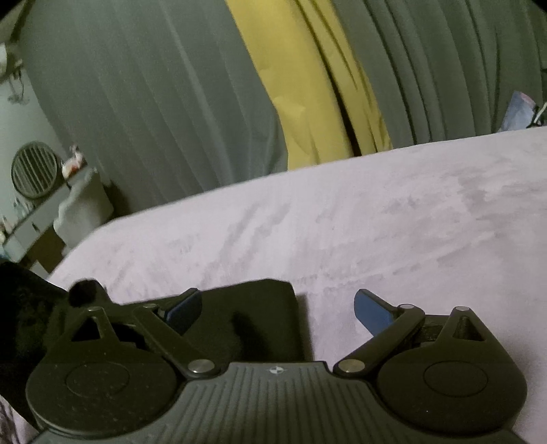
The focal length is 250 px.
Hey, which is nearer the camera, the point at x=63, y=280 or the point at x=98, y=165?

point at x=63, y=280

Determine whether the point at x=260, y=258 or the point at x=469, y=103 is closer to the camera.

point at x=260, y=258

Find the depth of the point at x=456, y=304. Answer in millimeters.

137

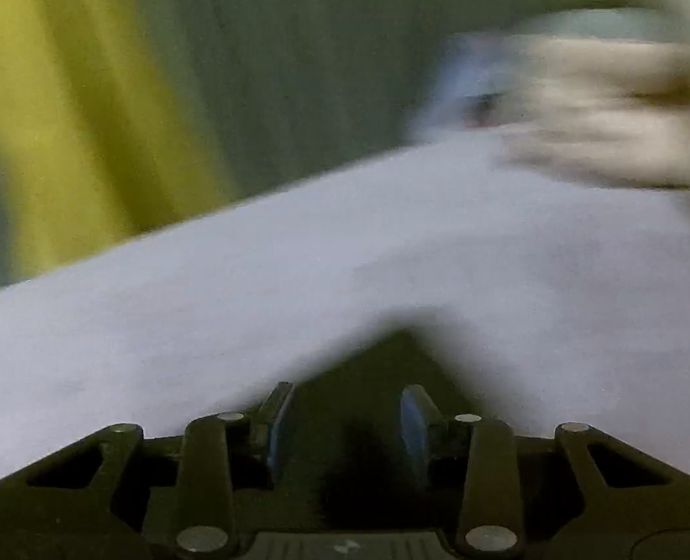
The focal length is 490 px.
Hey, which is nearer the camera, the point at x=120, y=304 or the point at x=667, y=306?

point at x=667, y=306

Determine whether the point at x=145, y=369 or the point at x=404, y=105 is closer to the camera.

point at x=145, y=369

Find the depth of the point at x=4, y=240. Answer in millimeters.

876

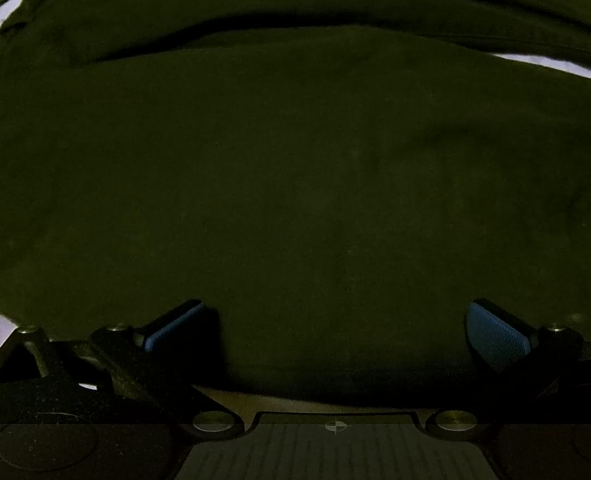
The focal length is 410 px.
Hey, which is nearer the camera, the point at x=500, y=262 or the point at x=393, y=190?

point at x=500, y=262

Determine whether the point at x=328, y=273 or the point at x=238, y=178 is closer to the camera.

point at x=328, y=273

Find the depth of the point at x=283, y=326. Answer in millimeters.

138

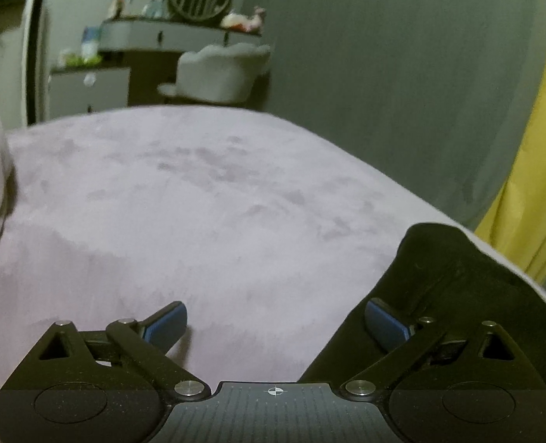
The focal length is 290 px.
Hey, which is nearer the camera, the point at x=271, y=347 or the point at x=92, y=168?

point at x=271, y=347

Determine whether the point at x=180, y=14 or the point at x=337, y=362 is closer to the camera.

point at x=337, y=362

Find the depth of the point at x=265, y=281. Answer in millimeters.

204

